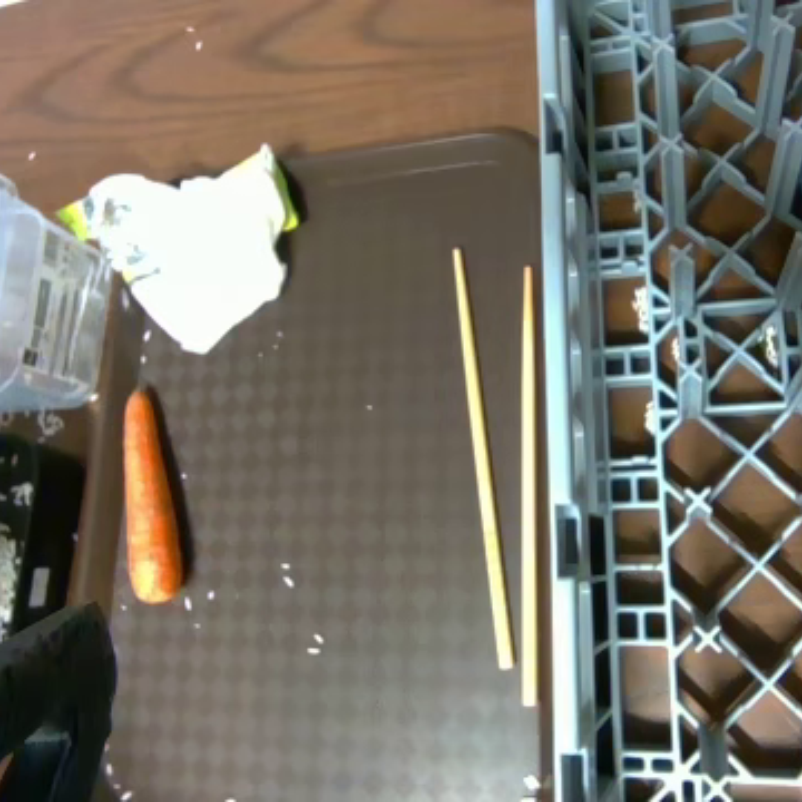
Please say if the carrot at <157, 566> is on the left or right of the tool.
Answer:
left
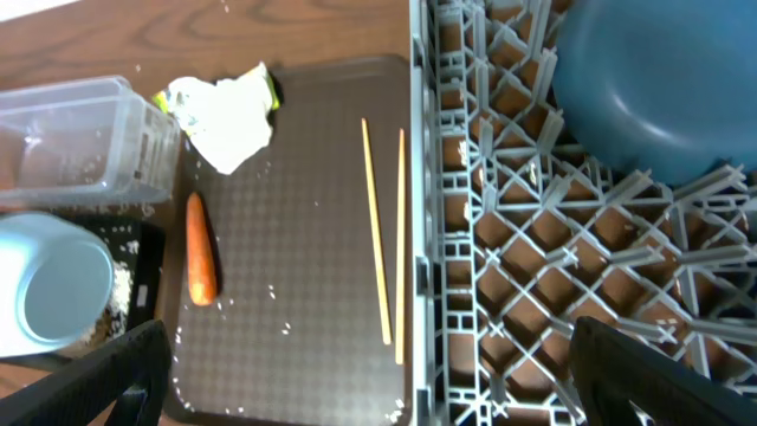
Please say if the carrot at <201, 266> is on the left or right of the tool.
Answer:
left
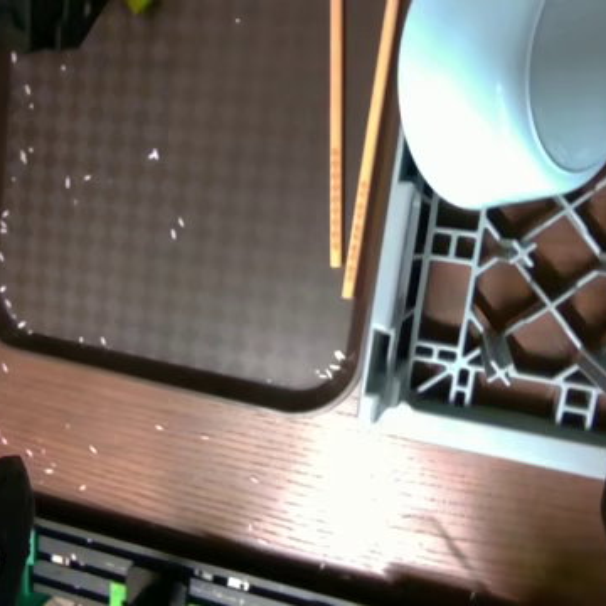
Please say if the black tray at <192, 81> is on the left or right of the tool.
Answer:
left
